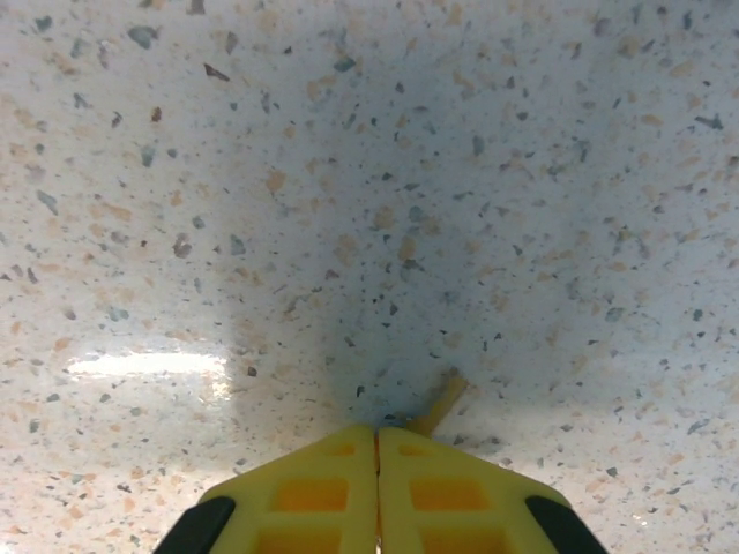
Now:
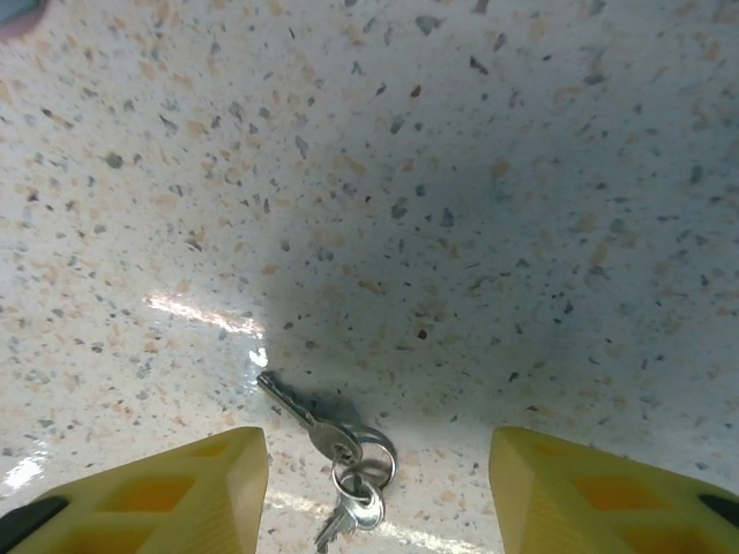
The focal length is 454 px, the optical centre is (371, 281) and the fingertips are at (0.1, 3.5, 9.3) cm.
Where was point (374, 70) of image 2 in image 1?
[103, 101]
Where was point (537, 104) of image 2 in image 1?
[292, 103]
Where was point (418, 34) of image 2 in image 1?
[137, 49]
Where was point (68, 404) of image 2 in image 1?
out of view
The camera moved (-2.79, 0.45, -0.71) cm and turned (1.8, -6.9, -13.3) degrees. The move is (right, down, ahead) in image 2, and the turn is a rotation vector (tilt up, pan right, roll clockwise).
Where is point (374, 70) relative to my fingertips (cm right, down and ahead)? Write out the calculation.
In image 1: (103, 101)
Lens distortion: small
With the camera's turn undone = (103, 101) rotated by (-1.8, 6.9, 13.3) degrees = (217, 80)
Shift in x = 217 - 374 = -157 px
Pixels from centre = 217 - 371 = -154 px
Depth = (focal length * move right - pixels from centre * move ahead) / shift = (454 * (-2.79) - (-154) * (-0.71)) / (-157) = (-1266.66 - 109.34) / (-157) = -1376 / (-157) = 8.8 cm
Right of the camera = (x - centre x) * depth / focal length = (374 - 371) * 8.8 / 454 = 0.1 cm
Down from the camera = (y - centre y) * depth / focal length = (70 - 281) * 8.8 / 454 = -4.1 cm
From the fingertips = (right, down, depth) - fingertips = (0.1, -4.1, 8.8) - (0.1, 3.5, 9.3) = (0.0, -7.6, -0.5) cm
Between the fingers? no
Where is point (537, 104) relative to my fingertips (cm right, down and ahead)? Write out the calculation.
In image 1: (292, 103)
Lens distortion: small
With the camera's turn undone = (292, 103) rotated by (-1.8, 6.9, 13.3) degrees = (388, 114)
Shift in x = 388 - 537 = -149 px
Pixels from centre = 388 - 371 = 17 px
Depth = (focal length * move right - pixels from centre * move ahead) / shift = (454 * (-2.79) - 17 * (-0.71)) / (-149) = (-1266.66 - (-12.07)) / (-149) = -1254.59 / (-149) = 8.4 cm
Right of the camera = (x - centre x) * depth / focal length = (537 - 371) * 8.4 / 454 = 3.1 cm
Down from the camera = (y - centre y) * depth / focal length = (104 - 281) * 8.4 / 454 = -3.3 cm
From the fingertips = (right, down, depth) - fingertips = (3.1, -3.3, 8.4) - (0.1, 3.5, 9.3) = (3.0, -6.8, -0.9) cm
Between the fingers? no
